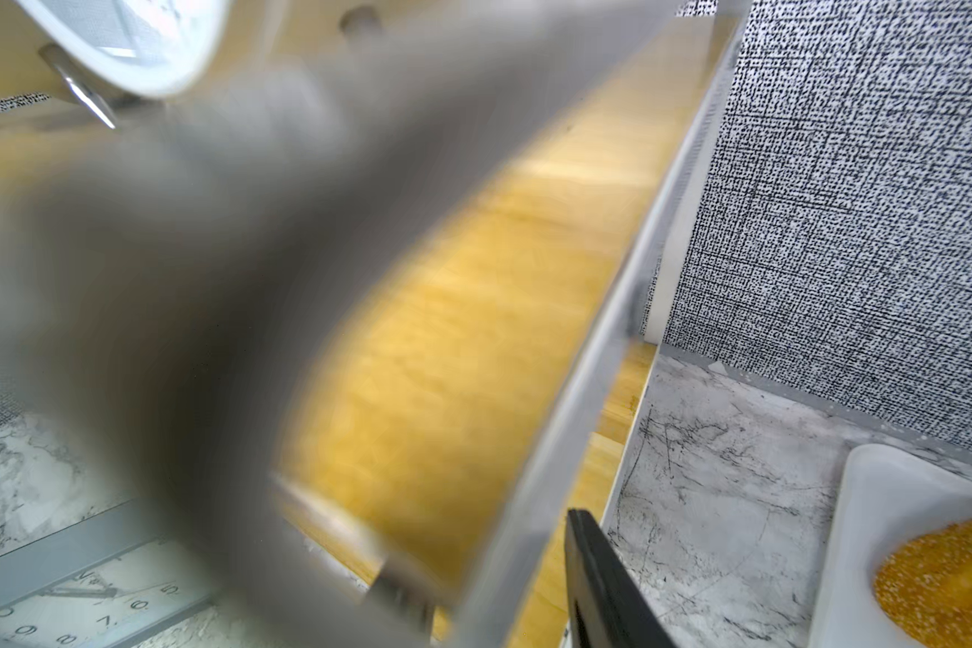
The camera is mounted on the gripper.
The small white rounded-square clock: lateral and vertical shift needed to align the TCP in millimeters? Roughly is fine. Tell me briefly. Just 300mm to the left and 200mm down.
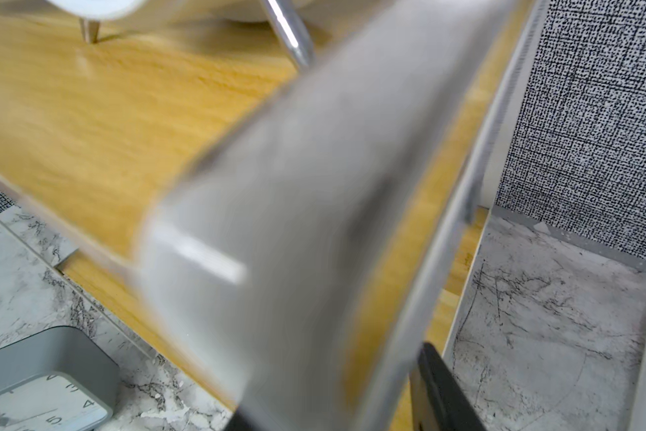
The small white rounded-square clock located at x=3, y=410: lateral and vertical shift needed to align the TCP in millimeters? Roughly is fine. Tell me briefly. Just 294mm to the left and 202mm down.
